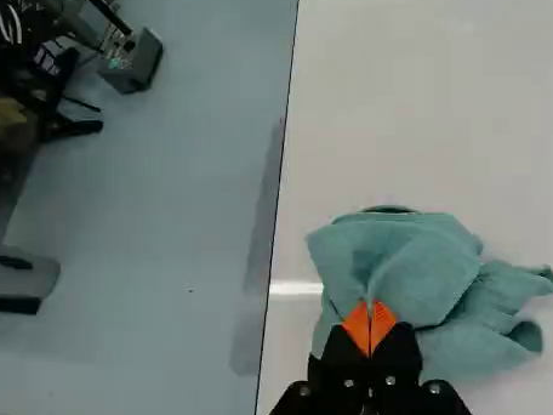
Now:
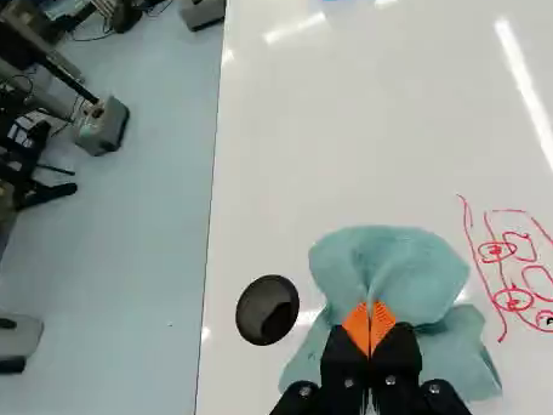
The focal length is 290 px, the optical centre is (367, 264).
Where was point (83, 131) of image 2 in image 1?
[112, 65]
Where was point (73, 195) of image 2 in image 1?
[98, 134]
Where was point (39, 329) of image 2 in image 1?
[55, 272]
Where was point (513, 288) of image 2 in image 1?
out of view
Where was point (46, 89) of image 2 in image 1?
[77, 12]
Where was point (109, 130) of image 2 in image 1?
[140, 67]
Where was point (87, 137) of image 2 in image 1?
[116, 72]
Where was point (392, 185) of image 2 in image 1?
[550, 221]
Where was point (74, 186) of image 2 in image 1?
[100, 124]
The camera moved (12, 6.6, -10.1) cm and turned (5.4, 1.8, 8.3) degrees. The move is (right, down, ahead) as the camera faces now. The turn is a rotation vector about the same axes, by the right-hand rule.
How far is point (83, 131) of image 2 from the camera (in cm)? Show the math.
Same point in image 1: (112, 65)
Lens distortion: too large to triangulate
Depth: about 181.3 cm
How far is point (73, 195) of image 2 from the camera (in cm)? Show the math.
Same point in image 1: (98, 134)
Lens distortion: too large to triangulate
Depth: about 187.0 cm
